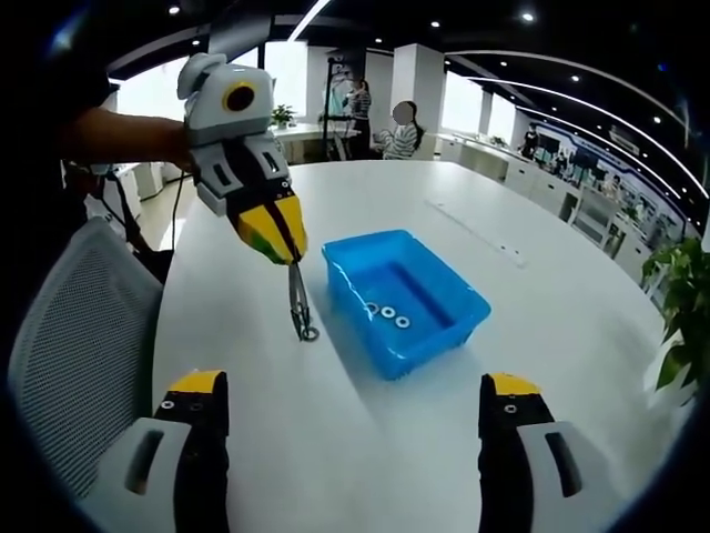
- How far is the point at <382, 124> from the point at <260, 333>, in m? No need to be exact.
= 4.44
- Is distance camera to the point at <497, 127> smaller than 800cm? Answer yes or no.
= yes
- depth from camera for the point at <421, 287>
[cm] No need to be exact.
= 29
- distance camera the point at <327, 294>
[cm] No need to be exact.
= 28
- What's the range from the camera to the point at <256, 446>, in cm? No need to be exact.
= 14
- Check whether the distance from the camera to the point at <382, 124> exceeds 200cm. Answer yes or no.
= yes
